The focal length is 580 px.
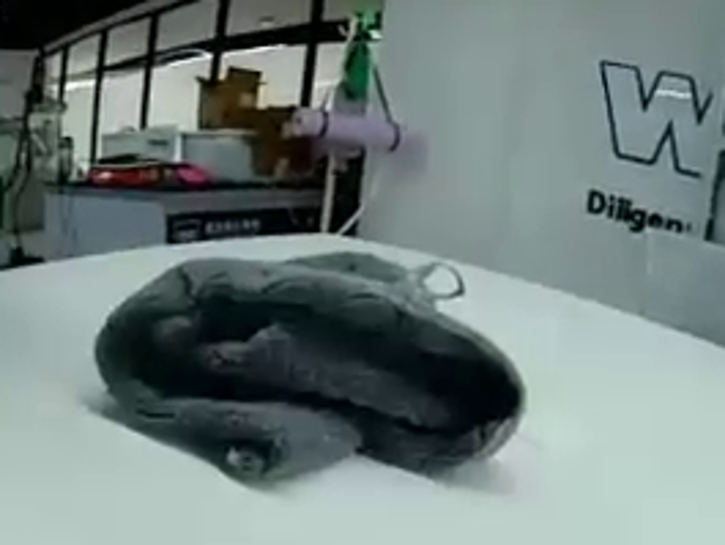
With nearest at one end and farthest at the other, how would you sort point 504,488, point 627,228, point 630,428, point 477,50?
1. point 504,488
2. point 630,428
3. point 627,228
4. point 477,50

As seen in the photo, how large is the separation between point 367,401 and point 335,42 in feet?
12.21

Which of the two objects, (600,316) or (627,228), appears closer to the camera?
(600,316)

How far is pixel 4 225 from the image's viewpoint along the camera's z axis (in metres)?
3.63

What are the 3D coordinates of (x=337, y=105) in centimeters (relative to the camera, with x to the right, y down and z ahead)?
(-10.7, -78.2, 259.2)

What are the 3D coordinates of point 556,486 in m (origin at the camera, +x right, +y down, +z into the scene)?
(0.118, 0.123, 0.313)

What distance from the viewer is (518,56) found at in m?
2.58

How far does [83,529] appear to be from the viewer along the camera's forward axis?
0.22m

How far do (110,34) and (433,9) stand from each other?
377.0 centimetres

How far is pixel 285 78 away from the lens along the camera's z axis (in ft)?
12.82

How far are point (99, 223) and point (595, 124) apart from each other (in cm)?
222.1

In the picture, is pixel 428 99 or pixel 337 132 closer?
pixel 337 132

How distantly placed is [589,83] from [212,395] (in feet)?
8.30

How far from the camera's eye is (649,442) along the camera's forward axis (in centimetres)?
39.1

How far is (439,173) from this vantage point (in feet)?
9.33

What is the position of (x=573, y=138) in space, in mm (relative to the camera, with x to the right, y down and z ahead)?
(935, -647, 2452)

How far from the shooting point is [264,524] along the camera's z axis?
247 mm

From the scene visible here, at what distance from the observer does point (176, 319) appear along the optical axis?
0.34 meters

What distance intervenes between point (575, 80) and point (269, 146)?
147.4 centimetres

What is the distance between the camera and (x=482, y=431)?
0.30 meters

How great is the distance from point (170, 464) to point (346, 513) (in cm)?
10.1

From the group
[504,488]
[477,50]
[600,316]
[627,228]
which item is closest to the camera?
[504,488]

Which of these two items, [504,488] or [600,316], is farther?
[600,316]
